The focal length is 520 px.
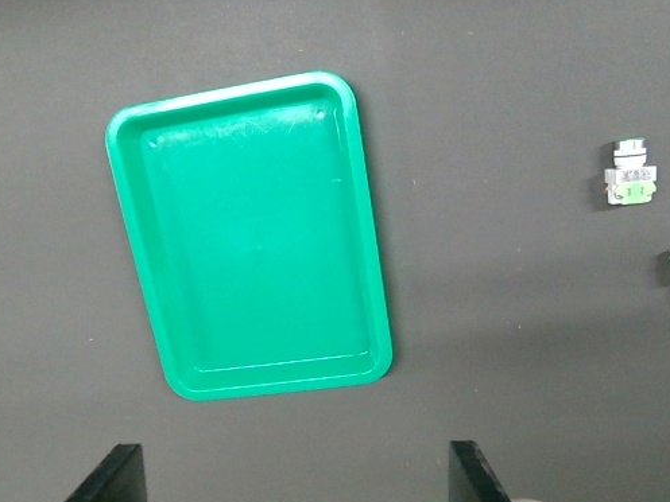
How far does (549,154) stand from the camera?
1.756 feet

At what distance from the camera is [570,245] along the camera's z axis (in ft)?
1.81

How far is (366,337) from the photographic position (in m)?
0.59

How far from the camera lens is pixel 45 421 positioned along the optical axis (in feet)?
2.18

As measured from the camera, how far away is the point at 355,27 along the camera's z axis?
0.53 metres

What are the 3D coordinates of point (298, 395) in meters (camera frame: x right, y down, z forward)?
(-0.044, 0.174, 0.619)

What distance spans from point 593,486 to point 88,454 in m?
0.64

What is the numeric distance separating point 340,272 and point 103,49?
0.35m

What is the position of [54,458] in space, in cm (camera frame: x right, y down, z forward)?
(-37.5, 27.7, 67.6)

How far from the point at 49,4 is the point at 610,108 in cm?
58.4

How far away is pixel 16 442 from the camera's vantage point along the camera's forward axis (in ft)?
2.22

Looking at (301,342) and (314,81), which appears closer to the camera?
(314,81)

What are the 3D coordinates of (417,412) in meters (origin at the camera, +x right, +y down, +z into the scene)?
(0.097, 0.191, 0.607)

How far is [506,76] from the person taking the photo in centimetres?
52.5

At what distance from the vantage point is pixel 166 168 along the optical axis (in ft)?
1.90

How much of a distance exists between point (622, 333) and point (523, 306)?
4.36 inches

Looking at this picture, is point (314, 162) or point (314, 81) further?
point (314, 162)

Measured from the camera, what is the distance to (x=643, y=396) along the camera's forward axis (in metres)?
0.57

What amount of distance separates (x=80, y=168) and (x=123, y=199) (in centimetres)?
7.2

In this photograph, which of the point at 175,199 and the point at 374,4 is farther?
the point at 175,199

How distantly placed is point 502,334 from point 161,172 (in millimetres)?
419
